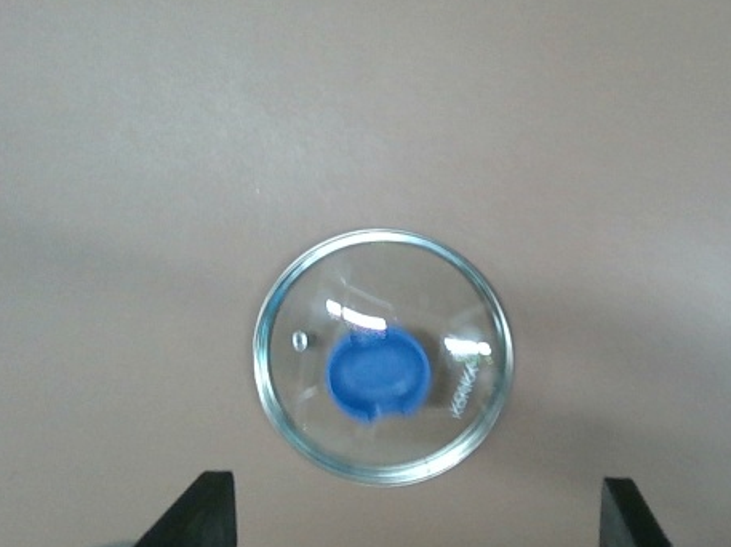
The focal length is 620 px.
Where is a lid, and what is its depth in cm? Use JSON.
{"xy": [383, 349], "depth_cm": 37.0}
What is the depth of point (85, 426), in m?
0.416
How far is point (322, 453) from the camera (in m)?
0.422
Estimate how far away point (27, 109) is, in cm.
39.8
